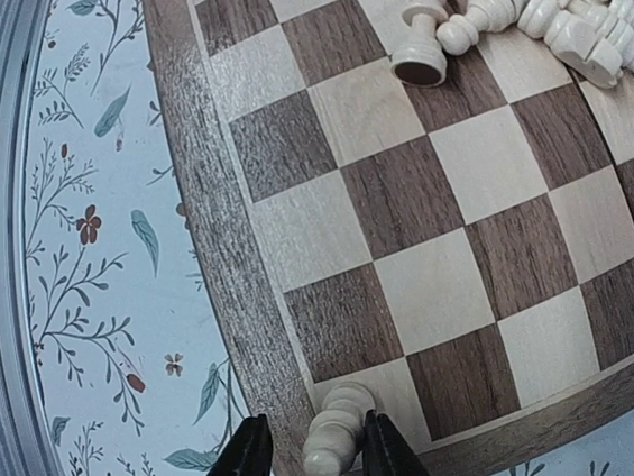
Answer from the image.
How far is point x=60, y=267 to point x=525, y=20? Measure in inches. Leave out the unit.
9.1
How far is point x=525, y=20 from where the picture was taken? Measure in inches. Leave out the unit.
3.8
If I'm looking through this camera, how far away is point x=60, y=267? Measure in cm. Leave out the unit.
16.9
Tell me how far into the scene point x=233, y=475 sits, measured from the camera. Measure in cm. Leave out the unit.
6.4
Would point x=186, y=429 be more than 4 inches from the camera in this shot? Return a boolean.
True
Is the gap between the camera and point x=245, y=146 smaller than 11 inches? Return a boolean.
True
